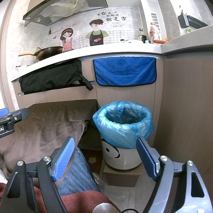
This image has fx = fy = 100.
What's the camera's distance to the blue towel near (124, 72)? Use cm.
Depth: 54.4 centimeters.
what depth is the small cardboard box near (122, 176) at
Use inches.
18.0 inches.
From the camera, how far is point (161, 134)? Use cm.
That's 57.1 centimeters.
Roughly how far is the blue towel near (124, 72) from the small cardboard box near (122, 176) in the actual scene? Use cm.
Straight line: 59.0 centimeters.
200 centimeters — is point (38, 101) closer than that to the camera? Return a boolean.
true
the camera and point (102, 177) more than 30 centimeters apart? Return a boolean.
true
